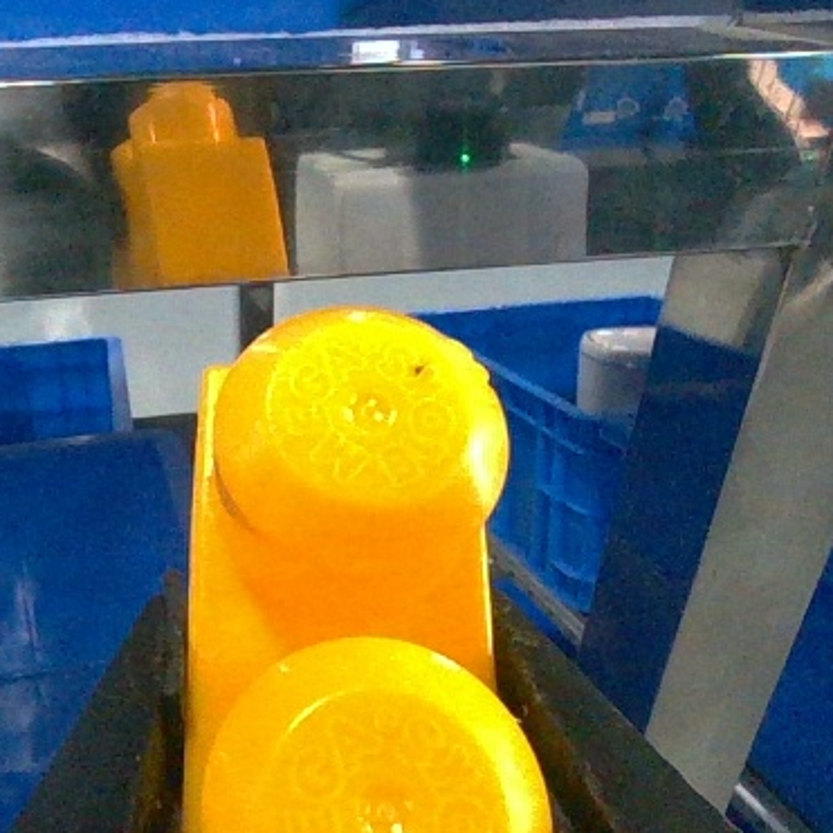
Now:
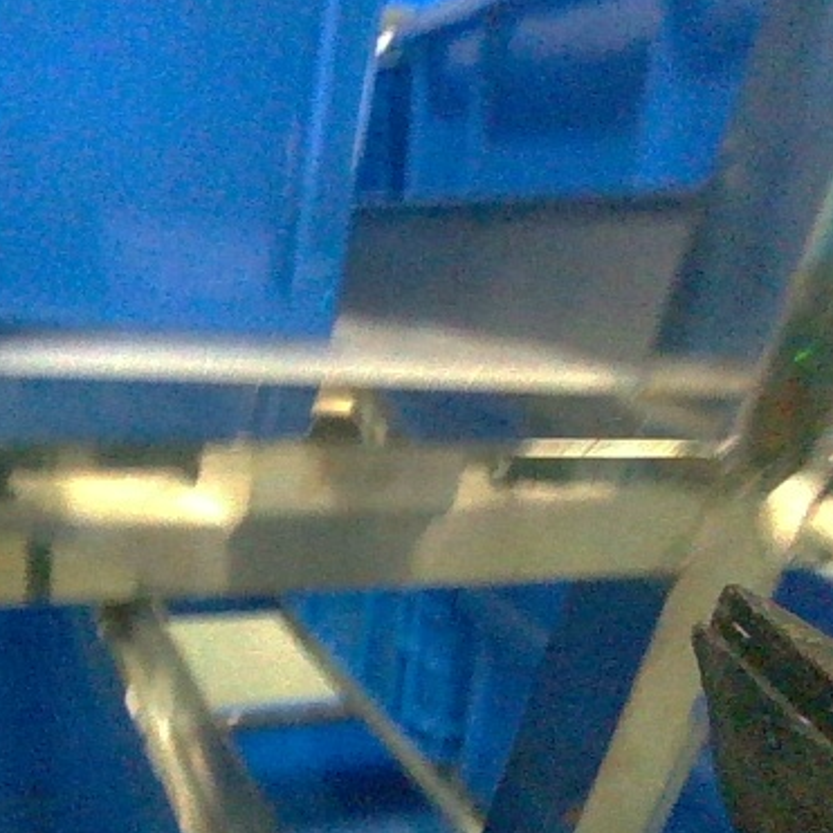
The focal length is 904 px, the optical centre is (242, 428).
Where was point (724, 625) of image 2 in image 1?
on the gripper
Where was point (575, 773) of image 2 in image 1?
[682, 557]
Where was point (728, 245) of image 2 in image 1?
out of view
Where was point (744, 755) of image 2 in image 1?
on the gripper
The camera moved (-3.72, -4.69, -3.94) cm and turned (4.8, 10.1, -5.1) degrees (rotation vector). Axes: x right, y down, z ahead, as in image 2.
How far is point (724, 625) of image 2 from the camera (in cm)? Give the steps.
Match in image 1: it moves with the camera, so can't triangulate
Estimated depth: about 9.4 cm
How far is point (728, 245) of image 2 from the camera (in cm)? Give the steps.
Match in image 1: out of view, so can't triangulate
Estimated depth: about 23.7 cm
